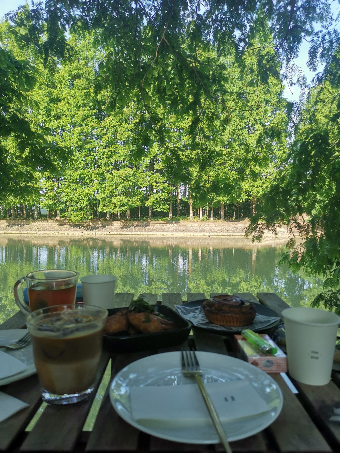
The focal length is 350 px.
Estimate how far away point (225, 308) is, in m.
0.673
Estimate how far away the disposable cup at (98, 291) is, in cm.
72.1
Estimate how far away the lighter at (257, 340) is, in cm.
53.8
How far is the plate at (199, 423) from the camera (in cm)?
42.3
